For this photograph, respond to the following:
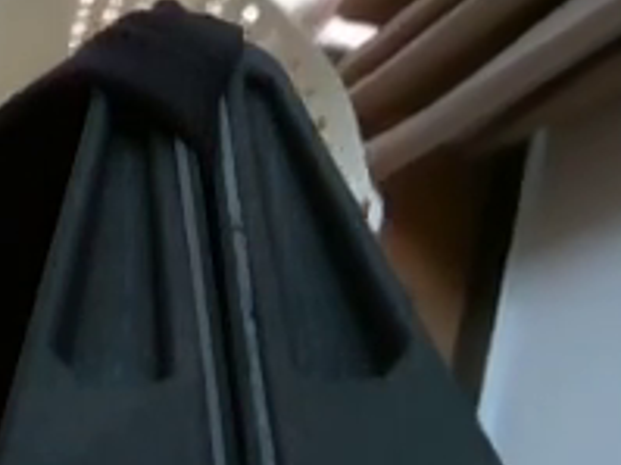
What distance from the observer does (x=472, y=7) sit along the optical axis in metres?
1.118

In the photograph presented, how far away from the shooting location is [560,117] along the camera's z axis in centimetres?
124.2

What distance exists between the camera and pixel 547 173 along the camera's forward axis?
4.108ft

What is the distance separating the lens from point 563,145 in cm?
124.0

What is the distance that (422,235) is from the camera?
132.5 centimetres

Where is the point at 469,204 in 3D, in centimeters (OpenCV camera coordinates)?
(19.8, -4.0, 136.4)

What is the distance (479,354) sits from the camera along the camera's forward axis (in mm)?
1269

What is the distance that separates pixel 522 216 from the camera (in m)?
1.278

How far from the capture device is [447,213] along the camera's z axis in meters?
1.347

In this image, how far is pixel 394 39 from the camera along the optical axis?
1.231 metres
